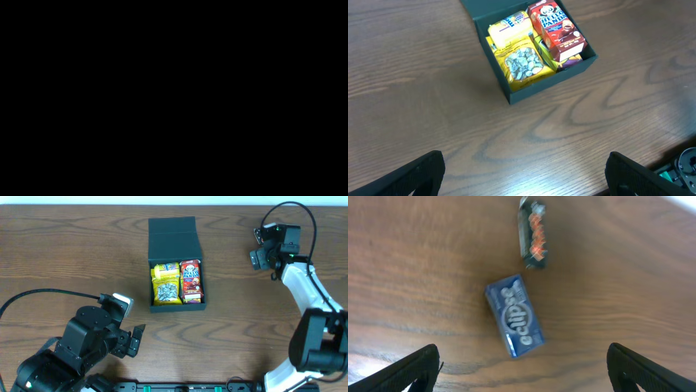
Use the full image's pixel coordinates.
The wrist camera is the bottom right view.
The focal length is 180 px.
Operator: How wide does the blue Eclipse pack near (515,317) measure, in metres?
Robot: 0.040 m
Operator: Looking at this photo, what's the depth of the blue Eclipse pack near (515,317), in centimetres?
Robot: 17.7 cm
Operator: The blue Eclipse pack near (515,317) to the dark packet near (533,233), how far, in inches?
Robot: 3.8 in
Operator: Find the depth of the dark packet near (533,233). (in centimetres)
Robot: 20.1 cm
